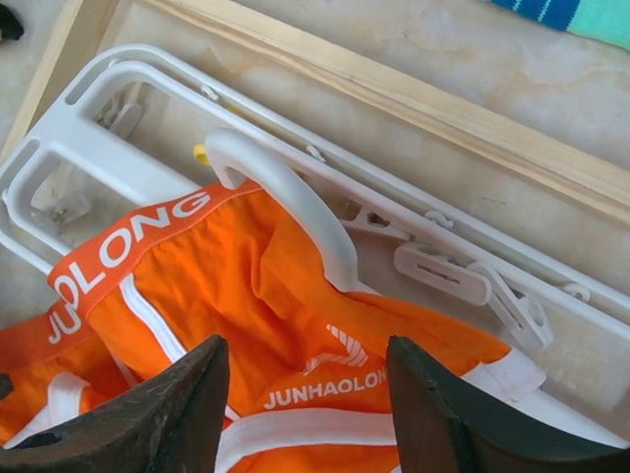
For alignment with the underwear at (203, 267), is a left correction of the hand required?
Yes.

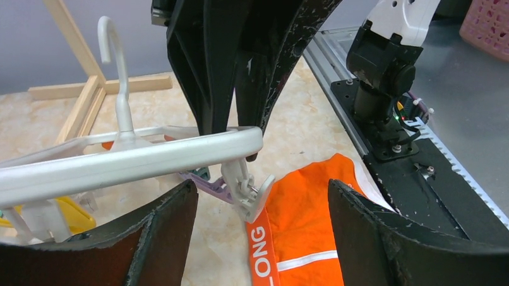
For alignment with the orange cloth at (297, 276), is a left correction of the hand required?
No.

